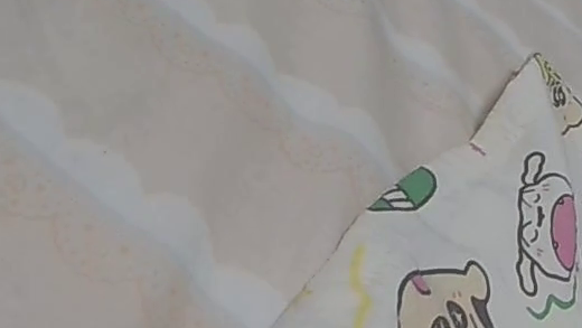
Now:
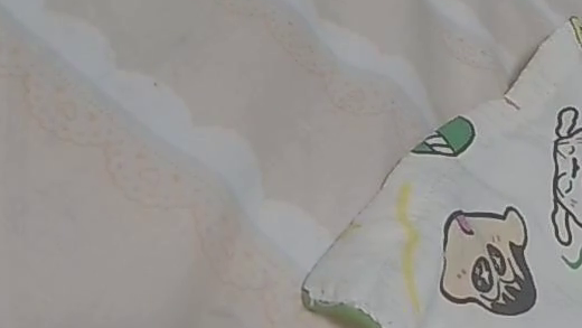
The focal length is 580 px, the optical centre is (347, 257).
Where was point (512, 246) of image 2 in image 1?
[473, 301]
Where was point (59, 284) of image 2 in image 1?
out of view
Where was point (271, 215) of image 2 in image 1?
[221, 283]
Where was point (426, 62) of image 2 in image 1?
[388, 110]
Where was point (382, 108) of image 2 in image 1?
[339, 162]
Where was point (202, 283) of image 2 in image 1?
out of view
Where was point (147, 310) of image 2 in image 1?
out of view
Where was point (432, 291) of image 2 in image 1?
out of view
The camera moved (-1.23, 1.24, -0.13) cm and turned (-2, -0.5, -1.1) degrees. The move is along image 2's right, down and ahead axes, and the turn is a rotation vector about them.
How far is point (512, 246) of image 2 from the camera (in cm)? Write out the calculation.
Same point in image 1: (473, 301)
Lens distortion: small
Without the rotation = (473, 301) rotated by (2, 0.5, 1.1) degrees = (477, 283)
Shift in y = 283 - 246 = 37 px
Pixels from centre = 283 - 257 = 26 px
Depth = (focal length × move down - pixels from centre × move ahead) / shift = (580 × 1.24 - 26 × (-0.13)) / 37 = (719.2 - (-3.38)) / 37 = 722.58 / 37 = 19.5 cm
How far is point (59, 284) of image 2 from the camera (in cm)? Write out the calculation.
Same point in image 1: out of view, so can't triangulate
Depth ≈ 12.5 cm
